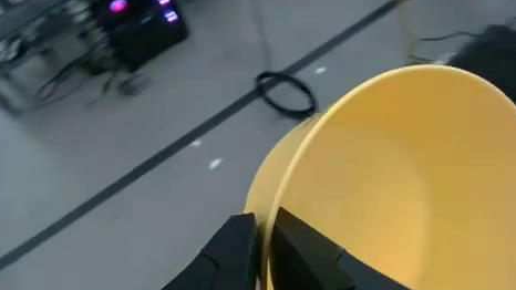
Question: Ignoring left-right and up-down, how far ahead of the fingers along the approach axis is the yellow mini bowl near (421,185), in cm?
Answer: 5.0

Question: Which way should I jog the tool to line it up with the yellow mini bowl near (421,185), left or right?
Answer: right

